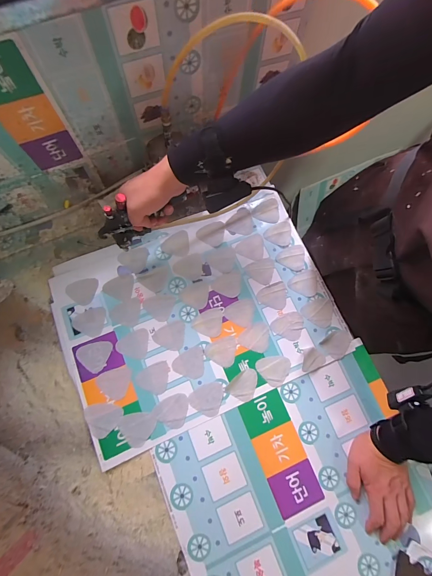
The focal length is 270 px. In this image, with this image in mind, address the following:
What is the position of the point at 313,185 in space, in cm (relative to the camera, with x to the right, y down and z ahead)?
(39.2, -40.9, 110.1)

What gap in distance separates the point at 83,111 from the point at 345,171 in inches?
38.96

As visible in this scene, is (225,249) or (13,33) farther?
(225,249)

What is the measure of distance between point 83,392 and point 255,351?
1.094 feet

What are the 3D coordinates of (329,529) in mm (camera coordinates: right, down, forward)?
(207, 439, 501)

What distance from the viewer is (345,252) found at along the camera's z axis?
0.48m

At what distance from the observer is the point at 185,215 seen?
24.08 inches

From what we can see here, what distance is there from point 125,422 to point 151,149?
507 mm

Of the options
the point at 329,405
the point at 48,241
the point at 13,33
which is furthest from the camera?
the point at 48,241

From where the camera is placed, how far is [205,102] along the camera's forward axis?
21.73 inches

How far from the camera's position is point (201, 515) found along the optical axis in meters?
0.49

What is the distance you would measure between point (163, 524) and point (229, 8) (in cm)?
84.7

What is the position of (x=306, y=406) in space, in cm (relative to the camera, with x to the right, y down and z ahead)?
(17.7, 23.2, 53.7)

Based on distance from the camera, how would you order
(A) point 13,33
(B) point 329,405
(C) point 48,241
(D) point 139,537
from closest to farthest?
(A) point 13,33, (D) point 139,537, (B) point 329,405, (C) point 48,241

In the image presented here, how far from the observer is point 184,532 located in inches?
18.86

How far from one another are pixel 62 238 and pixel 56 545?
526 mm

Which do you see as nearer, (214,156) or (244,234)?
(214,156)

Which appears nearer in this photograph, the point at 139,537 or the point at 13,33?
the point at 13,33

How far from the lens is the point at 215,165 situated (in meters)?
0.37

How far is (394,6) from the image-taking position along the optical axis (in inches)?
9.14

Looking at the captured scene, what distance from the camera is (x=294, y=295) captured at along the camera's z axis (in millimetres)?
578

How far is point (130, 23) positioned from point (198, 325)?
486 mm

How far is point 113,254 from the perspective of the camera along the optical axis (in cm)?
58.6
